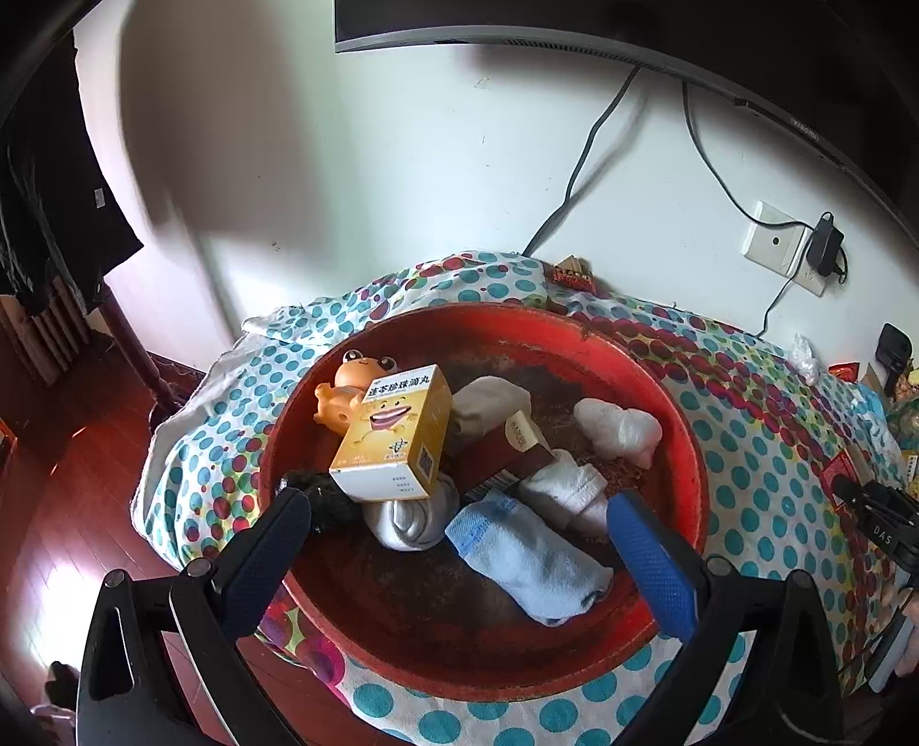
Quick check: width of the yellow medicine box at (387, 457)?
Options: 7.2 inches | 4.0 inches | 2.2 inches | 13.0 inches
2.2 inches
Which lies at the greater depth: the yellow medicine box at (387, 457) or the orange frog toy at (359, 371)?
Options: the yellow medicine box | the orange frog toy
the orange frog toy
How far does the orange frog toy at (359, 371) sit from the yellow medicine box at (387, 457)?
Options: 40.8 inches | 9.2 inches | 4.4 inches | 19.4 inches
4.4 inches
